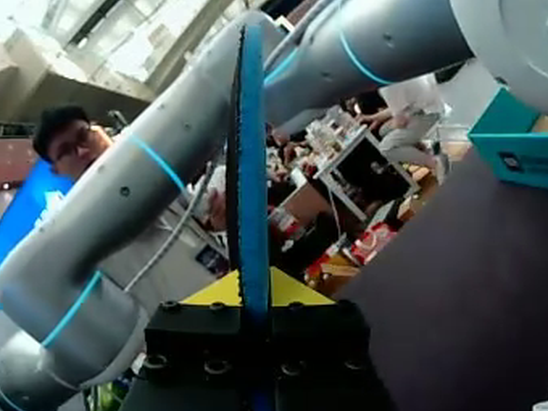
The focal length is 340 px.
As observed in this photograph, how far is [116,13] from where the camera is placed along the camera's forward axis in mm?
5092

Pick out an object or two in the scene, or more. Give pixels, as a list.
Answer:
- insole (250,168)

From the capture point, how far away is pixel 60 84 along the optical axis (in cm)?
448.5

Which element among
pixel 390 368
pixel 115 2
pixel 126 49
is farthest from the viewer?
pixel 126 49

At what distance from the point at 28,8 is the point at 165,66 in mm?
3403

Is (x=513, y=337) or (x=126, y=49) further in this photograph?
(x=126, y=49)

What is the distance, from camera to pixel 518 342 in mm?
360

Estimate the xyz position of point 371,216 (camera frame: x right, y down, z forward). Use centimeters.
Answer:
(75.0, 10.2, 255.5)

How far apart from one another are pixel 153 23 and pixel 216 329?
712.1cm

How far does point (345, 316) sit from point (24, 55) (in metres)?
5.809

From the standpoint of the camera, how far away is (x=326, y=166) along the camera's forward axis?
2570mm

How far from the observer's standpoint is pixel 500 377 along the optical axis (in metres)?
0.343

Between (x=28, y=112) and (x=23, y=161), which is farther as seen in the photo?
(x=28, y=112)

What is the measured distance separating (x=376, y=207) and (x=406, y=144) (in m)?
0.609

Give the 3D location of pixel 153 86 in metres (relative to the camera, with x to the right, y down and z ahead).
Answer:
(-2.693, -2.602, 6.895)

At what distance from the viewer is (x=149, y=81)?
6.819 m

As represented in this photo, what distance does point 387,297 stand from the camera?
0.732 meters

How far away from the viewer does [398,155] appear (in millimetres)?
2367
